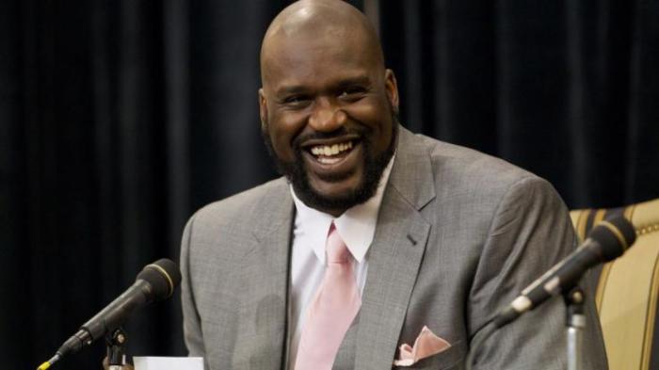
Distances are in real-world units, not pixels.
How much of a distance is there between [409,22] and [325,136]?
1904mm

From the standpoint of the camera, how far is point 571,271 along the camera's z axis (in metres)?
3.83

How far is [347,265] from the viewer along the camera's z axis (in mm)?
5723

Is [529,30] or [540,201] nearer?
[540,201]

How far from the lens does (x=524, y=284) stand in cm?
523

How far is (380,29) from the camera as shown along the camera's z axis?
7.50 meters

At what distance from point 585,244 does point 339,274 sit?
183 centimetres

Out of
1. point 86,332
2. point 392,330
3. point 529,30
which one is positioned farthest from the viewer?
point 529,30

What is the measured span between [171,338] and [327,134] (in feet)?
9.05

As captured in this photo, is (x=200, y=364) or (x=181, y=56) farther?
(x=181, y=56)

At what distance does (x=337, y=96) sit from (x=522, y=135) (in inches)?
63.5

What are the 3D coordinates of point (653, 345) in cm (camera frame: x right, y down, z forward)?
(73, 36, 548)

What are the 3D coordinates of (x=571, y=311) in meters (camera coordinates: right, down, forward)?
(0.38, 0.20, 3.84)

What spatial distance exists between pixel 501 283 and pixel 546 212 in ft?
0.80

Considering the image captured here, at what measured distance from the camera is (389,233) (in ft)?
18.5

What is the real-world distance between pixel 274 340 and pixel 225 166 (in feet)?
7.85

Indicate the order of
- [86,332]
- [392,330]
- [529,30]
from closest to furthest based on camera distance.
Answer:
[86,332], [392,330], [529,30]

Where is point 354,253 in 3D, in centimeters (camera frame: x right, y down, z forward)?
(6, 16, 570)

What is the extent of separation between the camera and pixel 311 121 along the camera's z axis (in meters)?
5.60

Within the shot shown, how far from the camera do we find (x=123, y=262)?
8.20 m

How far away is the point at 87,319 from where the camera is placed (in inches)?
326

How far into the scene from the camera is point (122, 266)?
8.21 m

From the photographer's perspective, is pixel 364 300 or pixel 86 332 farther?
pixel 364 300
